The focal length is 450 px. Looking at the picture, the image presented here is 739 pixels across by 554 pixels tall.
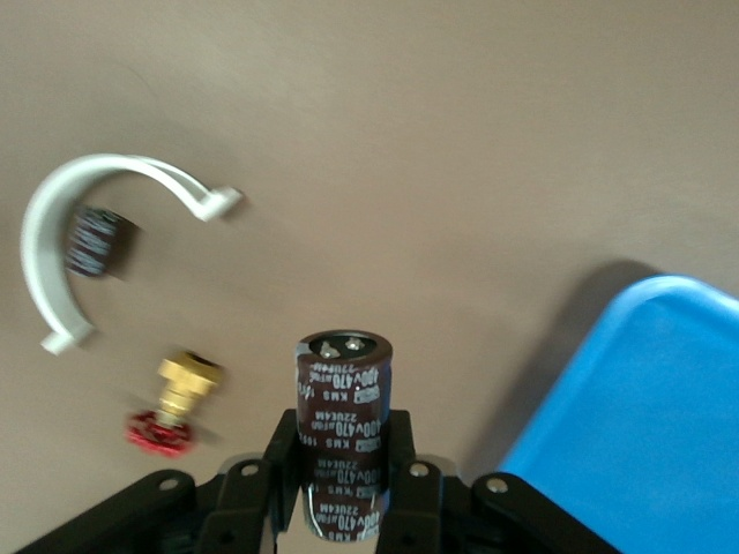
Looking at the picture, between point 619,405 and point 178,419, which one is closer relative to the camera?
point 619,405

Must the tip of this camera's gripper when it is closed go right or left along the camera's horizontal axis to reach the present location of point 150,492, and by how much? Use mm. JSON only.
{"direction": "left", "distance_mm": 43}

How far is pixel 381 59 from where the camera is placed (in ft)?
0.960

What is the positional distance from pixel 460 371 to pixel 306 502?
0.216 meters

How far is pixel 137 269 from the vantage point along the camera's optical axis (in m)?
0.349

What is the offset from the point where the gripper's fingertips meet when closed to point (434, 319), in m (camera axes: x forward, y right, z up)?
(0.165, 0.055, 0.035)

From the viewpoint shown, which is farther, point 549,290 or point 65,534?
point 549,290

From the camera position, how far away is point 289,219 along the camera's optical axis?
1.066 ft

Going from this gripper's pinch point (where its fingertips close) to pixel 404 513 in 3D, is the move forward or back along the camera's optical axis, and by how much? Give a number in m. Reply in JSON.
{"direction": "back", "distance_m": 0.071}

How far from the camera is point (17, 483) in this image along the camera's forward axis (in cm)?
41.5

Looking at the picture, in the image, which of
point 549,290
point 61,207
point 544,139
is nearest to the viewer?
point 544,139

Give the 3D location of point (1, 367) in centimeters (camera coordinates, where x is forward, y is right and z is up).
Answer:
(38.7, -32.4, -7.5)

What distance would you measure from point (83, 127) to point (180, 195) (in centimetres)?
10.2

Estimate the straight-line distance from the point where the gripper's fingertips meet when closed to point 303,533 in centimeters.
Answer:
28.0

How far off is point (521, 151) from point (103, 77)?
0.979ft

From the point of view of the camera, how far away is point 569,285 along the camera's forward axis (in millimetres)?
311

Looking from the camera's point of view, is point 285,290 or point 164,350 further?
point 164,350

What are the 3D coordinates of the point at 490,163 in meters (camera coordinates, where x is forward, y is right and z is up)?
(0.299, 0.078, 0.079)

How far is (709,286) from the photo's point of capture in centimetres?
27.2

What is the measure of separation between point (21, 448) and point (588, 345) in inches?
19.19

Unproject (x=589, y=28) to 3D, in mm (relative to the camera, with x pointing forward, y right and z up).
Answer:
(274, 134, 157)

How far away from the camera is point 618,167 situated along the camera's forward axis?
0.951 ft

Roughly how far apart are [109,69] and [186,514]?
327 millimetres

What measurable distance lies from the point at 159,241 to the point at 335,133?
6.24 inches

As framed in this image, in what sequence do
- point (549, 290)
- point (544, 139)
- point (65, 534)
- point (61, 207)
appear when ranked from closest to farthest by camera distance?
point (65, 534) < point (544, 139) < point (549, 290) < point (61, 207)

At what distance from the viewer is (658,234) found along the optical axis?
297 millimetres

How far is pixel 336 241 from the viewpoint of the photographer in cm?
32.4
